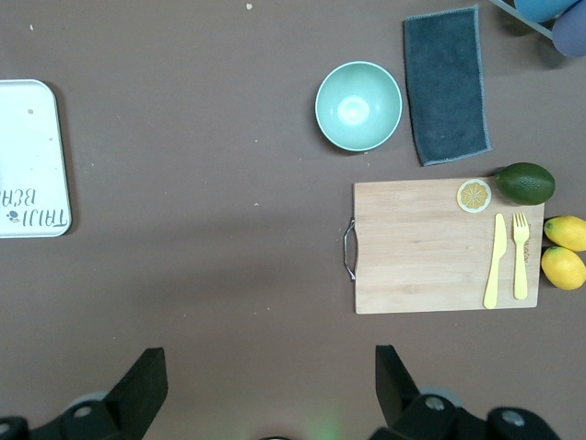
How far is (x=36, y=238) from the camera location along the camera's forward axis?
637 mm

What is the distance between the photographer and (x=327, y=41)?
0.579m

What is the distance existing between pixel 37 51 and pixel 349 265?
63.5cm

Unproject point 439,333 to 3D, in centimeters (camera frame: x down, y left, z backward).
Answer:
(21.1, -27.3, -65.6)

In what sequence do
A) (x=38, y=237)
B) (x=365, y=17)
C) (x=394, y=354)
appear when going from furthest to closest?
(x=38, y=237) → (x=365, y=17) → (x=394, y=354)

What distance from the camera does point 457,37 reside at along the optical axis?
1.882 feet

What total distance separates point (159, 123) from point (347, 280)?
0.426 metres

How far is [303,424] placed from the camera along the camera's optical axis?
2.268ft

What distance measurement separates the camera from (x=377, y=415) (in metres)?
0.686

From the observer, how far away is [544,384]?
26.40 inches

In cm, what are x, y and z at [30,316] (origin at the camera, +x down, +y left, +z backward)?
(18.1, 49.0, -66.1)

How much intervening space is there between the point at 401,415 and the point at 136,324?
2.162 feet

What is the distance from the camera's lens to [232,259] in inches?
25.18

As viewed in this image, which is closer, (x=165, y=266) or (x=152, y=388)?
(x=152, y=388)

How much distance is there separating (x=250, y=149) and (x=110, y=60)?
0.892 ft

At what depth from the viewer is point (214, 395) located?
68.4 cm

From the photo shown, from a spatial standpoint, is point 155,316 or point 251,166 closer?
point 251,166

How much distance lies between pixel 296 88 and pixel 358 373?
529mm

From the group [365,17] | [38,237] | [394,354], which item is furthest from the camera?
[38,237]

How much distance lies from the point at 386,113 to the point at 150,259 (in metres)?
0.477

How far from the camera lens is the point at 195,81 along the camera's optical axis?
1.938 ft

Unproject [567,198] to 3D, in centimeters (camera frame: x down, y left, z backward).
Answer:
(-3.7, -48.0, -61.6)

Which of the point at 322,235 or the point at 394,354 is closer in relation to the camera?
the point at 394,354
